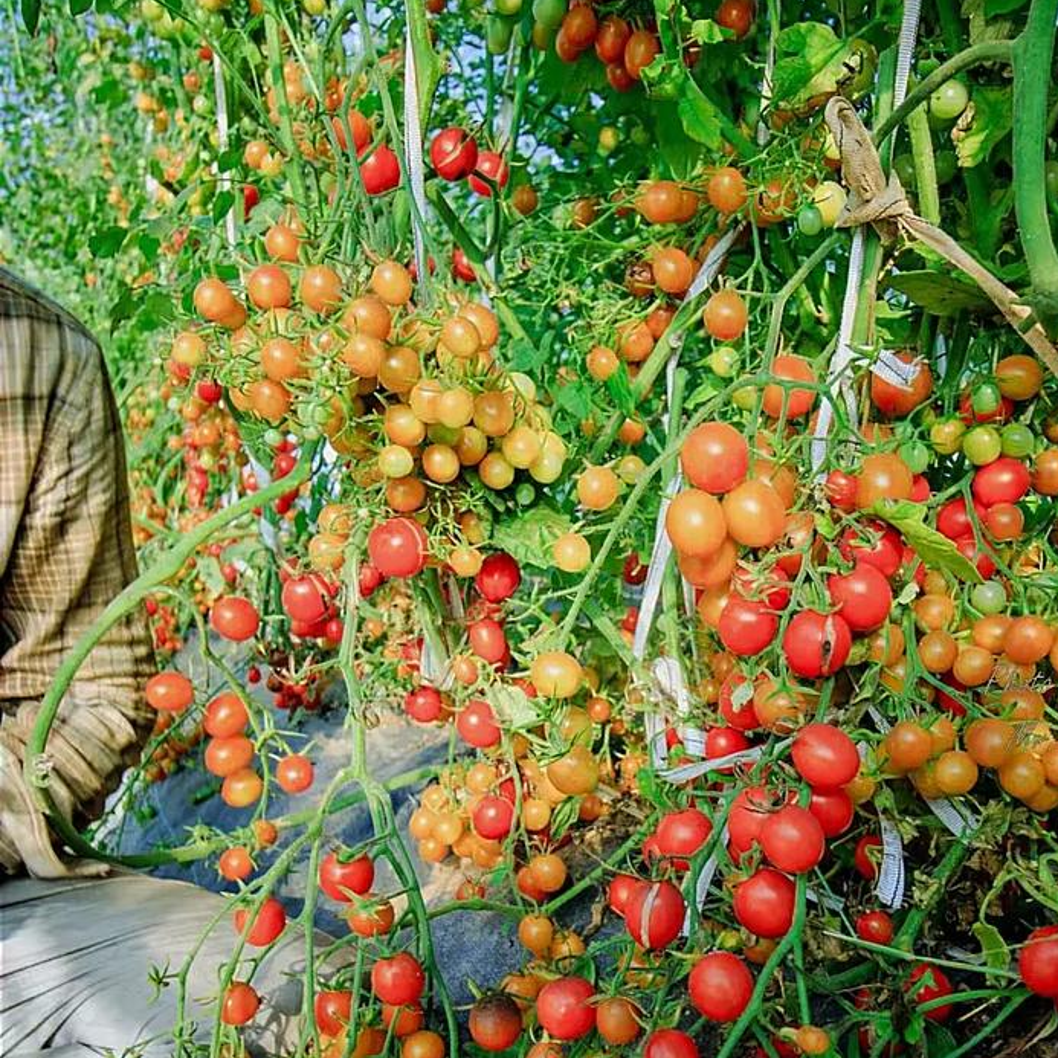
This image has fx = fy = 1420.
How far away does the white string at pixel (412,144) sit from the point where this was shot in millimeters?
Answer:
840
